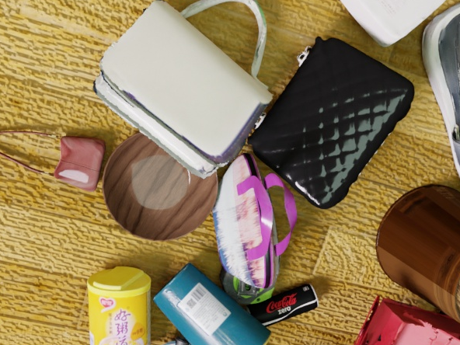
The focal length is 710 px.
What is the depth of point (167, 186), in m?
0.733
